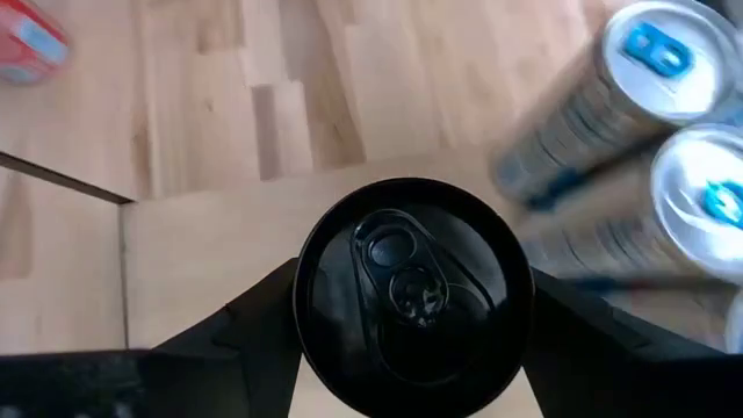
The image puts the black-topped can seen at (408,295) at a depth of 8.7 cm.
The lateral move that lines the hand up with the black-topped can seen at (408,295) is 0.4 cm left.
